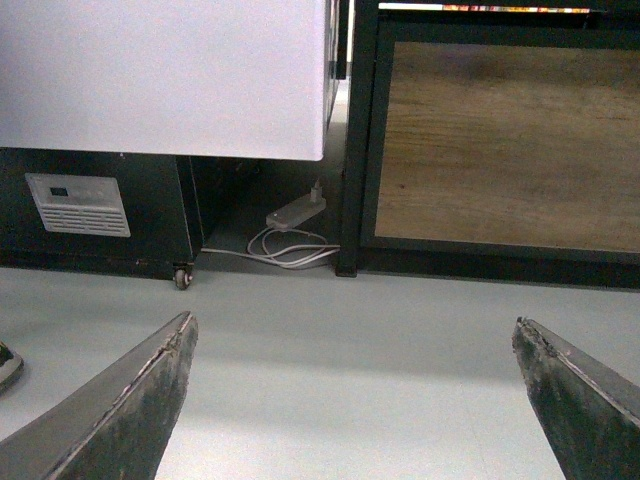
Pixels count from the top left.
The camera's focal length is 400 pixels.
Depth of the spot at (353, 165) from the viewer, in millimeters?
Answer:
872 millimeters
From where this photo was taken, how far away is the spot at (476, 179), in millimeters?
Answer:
893 millimeters
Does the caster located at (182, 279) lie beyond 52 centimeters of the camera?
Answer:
Yes
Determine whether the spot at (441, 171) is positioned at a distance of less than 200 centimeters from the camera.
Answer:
Yes
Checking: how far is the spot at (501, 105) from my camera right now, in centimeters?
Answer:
80.6 centimeters
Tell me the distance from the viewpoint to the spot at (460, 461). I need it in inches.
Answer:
25.0 inches
